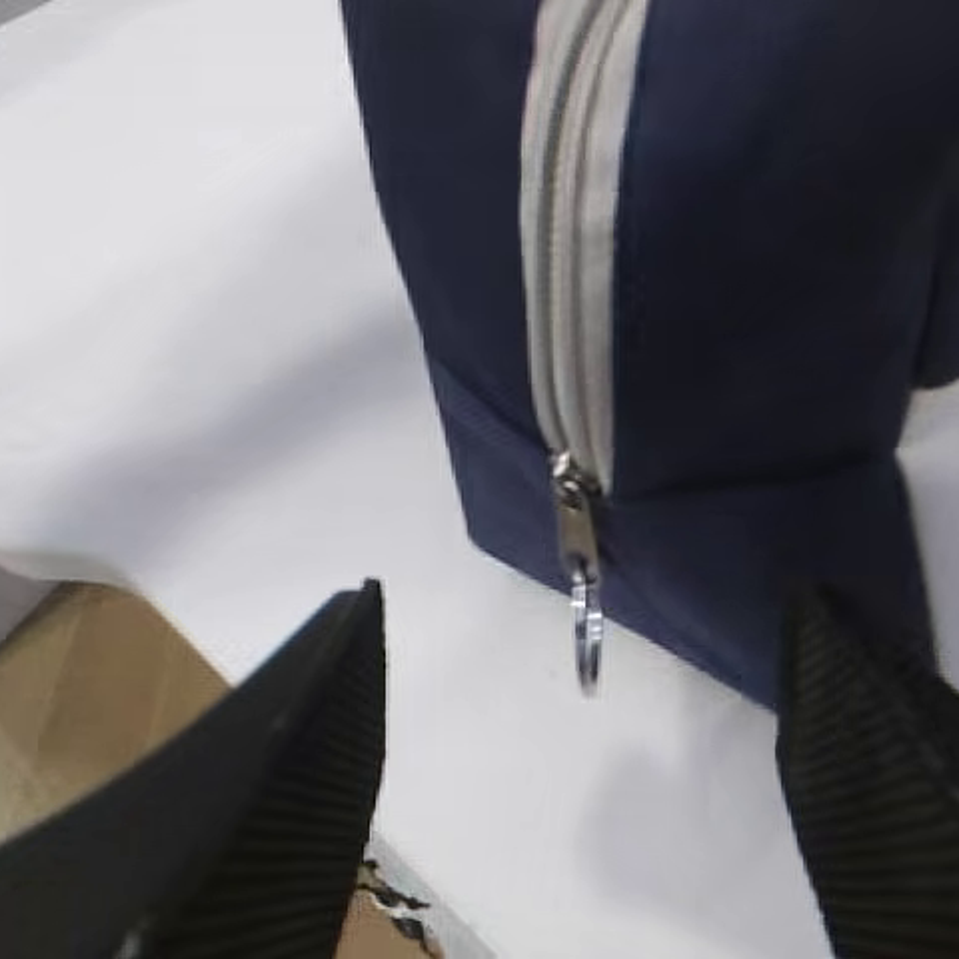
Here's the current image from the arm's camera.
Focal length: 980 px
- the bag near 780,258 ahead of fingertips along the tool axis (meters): 0.032
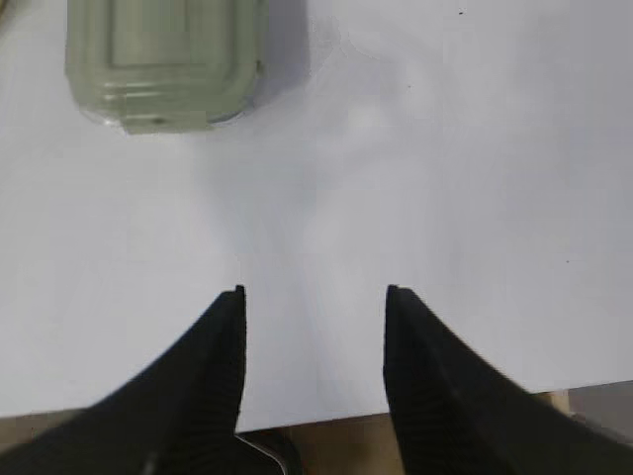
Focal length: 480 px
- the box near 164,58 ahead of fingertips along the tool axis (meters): 0.172
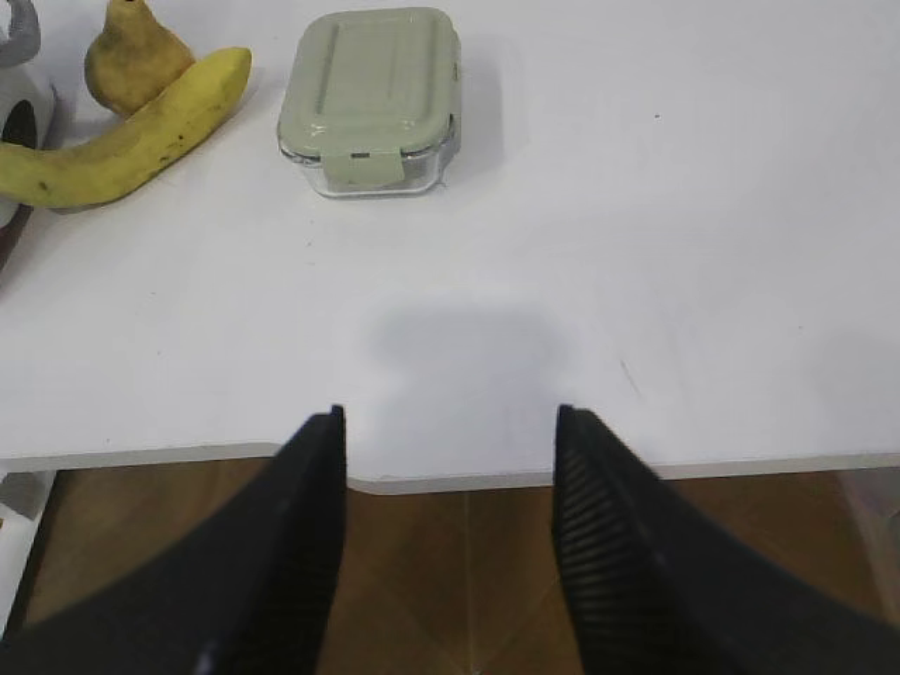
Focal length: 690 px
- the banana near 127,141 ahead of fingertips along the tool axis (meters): 0.349
